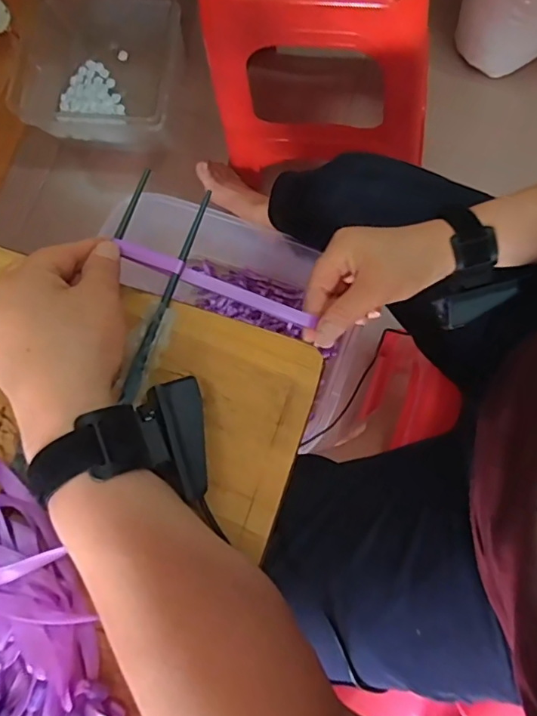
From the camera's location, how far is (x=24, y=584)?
1.067 ft

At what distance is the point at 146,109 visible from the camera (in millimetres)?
1155

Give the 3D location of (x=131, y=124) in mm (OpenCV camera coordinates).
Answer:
(-260, -478, 1045)

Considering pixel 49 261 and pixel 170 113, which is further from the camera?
pixel 170 113

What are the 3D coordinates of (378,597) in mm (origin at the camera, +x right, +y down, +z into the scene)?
(100, 199, 448)

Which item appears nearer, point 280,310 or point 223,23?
point 280,310

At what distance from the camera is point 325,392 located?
824 millimetres

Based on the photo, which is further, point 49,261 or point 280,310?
point 280,310

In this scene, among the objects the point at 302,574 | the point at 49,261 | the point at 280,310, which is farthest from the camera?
the point at 302,574

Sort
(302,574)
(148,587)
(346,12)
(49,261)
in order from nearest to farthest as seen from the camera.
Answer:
(148,587)
(49,261)
(302,574)
(346,12)

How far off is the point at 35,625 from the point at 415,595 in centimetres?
28.6

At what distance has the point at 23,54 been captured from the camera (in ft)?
3.581

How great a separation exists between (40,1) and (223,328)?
45.16 inches

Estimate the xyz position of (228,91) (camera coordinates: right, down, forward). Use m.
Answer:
(-0.056, -0.454, 0.845)

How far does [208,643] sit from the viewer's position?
264 millimetres

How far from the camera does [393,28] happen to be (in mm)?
655

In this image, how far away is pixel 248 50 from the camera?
0.755 m

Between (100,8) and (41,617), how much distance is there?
126.2 cm

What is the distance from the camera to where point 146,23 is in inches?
44.04

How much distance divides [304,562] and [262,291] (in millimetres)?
683

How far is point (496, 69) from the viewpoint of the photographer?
41.85 inches

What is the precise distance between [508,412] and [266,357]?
19.8 cm

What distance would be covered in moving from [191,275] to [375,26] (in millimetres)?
527
